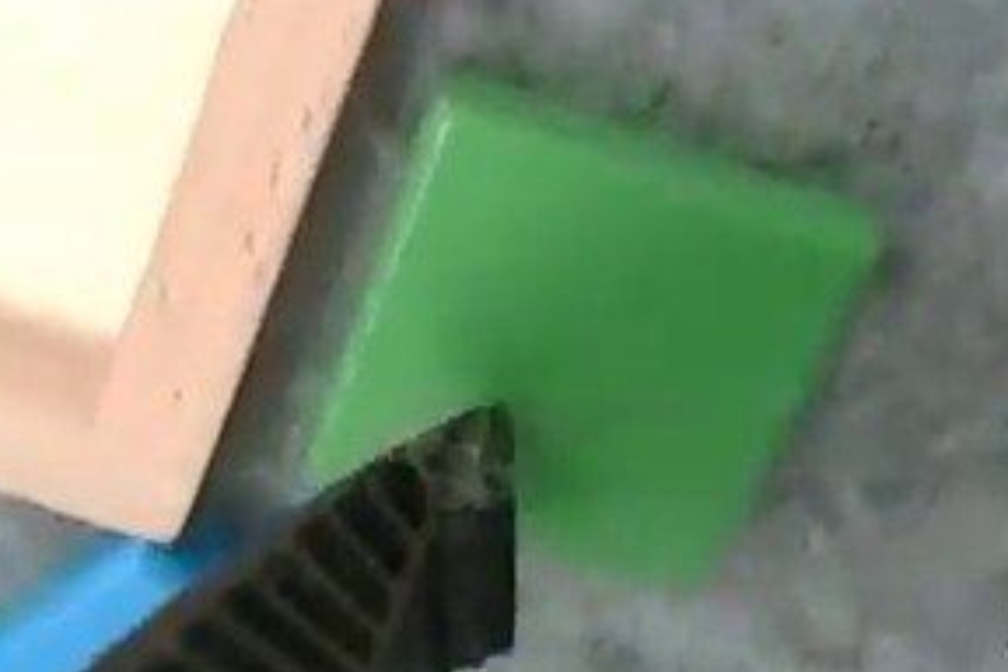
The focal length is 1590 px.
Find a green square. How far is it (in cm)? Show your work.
Pixel: (610, 281)
Opposite edges: (376, 271), (792, 415)
Size in pixels = √((792 - 376)² + (415 - 271)²) = 440 px
True size ≈ 3.4 cm
Depth = focal length × true size / size in pixels = 1590 × 3.4 / 440 = 12.3 cm
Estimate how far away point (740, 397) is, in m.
0.122
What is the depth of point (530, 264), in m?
0.118
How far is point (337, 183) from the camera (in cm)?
12.6
